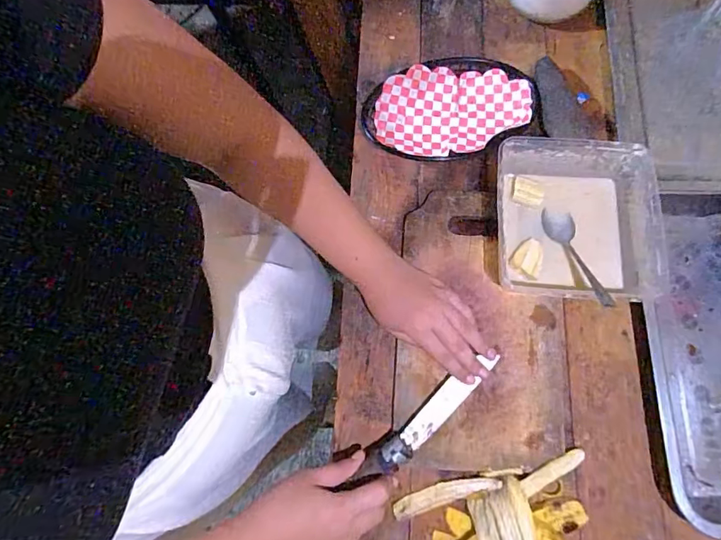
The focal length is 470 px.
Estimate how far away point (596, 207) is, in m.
0.48
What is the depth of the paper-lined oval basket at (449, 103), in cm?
59.1
